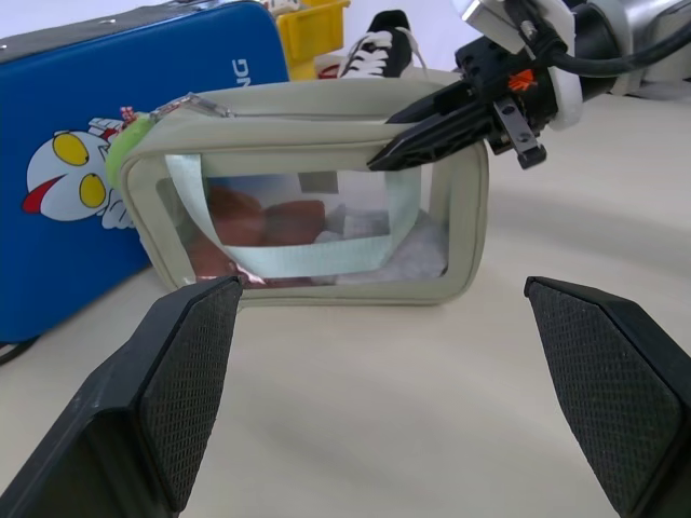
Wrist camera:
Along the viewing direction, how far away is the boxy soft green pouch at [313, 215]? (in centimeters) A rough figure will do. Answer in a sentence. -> The boxy soft green pouch at [313, 215] sits about 31 cm away.
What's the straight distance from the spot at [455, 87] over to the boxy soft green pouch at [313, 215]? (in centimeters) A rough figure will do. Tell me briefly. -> approx 13 cm
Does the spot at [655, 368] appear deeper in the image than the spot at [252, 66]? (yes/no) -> no
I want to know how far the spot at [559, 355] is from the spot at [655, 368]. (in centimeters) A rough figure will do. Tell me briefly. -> Close to 3 cm.
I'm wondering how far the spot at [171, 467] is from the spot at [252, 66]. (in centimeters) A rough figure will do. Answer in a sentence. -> I get 42 cm.
